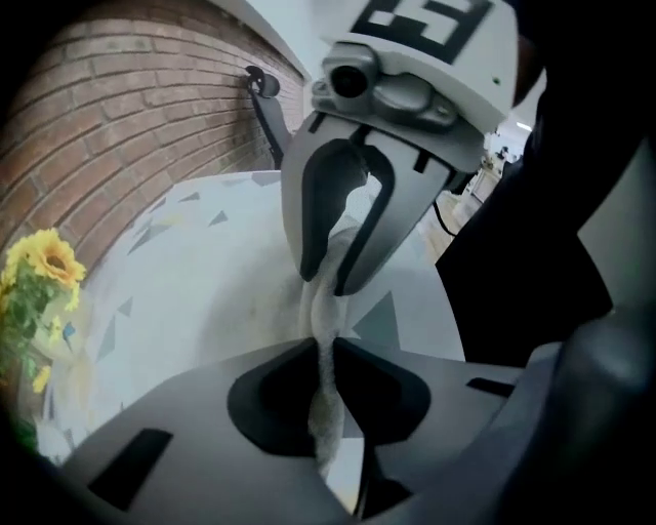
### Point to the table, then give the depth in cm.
column 195, row 291, 13 centimetres

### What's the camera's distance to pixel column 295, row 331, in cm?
12 centimetres.

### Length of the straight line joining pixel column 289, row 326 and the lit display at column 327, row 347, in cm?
I don't see a lit display.

